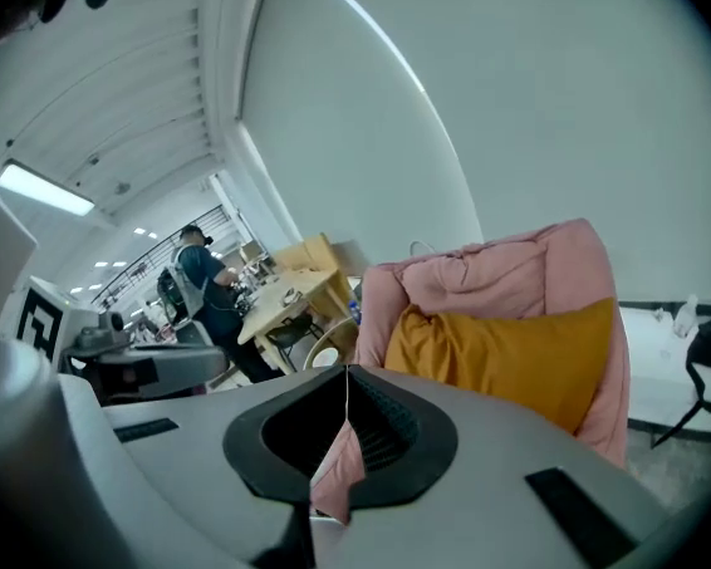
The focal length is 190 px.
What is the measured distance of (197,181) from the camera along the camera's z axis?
2096mm

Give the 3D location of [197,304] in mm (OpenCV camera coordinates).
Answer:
(-1047, 151, 1046)

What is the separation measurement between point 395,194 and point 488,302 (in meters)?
0.71

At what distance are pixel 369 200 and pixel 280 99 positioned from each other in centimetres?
100.1

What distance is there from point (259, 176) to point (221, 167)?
129.7cm

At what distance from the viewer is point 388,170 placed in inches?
32.39

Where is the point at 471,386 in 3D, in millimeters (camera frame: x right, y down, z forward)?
(222, 198, 312)

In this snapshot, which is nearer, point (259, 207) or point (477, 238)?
point (477, 238)

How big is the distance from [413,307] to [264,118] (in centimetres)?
187.0

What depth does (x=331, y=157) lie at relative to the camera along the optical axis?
1.01m

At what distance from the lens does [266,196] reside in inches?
69.62

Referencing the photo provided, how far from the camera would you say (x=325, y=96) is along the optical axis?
720 millimetres

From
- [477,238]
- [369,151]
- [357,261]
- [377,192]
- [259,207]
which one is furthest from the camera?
[259,207]

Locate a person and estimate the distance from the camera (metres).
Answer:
(204, 276), 1.073 metres

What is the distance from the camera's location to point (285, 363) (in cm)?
129.7

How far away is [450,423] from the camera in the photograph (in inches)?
2.07

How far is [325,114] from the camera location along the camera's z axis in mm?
812
